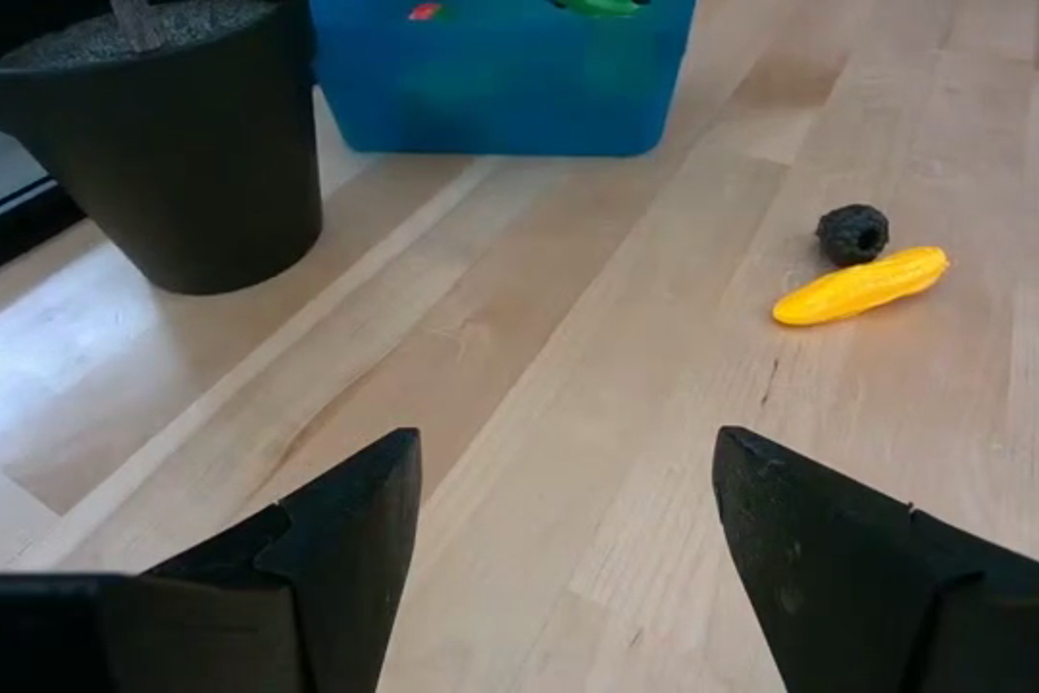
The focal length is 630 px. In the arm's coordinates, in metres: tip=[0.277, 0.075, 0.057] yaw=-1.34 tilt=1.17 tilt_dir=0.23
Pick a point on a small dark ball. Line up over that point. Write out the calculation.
Small dark ball: pixel (853, 228)
Spot straight below the gripper: (544, 623)
Offset right in the picture ≈ 0.121 m
Offset up in the picture ≈ 0.131 m
Picture right, in the arm's axes = (cos(yaw), sin(yaw)) = (cos(-1.34), sin(-1.34)) = (0.229, -0.973)
Picture up, in the arm's axes = (-sin(yaw), cos(yaw)) = (0.973, 0.229)
Move = offset right · picture right + offset up · picture up = 0.121 · (0.229, -0.973) + 0.131 · (0.973, 0.229) = (0.155, -0.088) m
Target = tip + move = (0.277, 0.075) + (0.155, -0.088) = (0.432, -0.013) m
Distance to move = √(0.155² + (-0.088)²) = 0.178 m
Already lined up (within 0.02 m)? 0.178 ≥ 0.02, so no
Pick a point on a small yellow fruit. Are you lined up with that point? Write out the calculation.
Small yellow fruit: pixel (862, 287)
Spot straight below the gripper: (544, 623)
Offset right in the picture ≈ 0.116 m
Offset up in the picture ≈ 0.104 m
Picture right, in the arm's axes = (cos(yaw), sin(yaw)) = (cos(-1.34), sin(-1.34)) = (0.229, -0.973)
Picture up, in the arm's axes = (-sin(yaw), cos(yaw)) = (0.973, 0.229)
Move = offset right · picture right + offset up · picture up = 0.116 · (0.229, -0.973) + 0.104 · (0.973, 0.229) = (0.128, -0.089) m
Target = tip + move = (0.277, 0.075) + (0.128, -0.089) = (0.405, -0.014) m
Distance to move = √(0.128² + (-0.089)²) = 0.156 m
Lined up (within 0.02 m)? 0.156 ≥ 0.02, so no
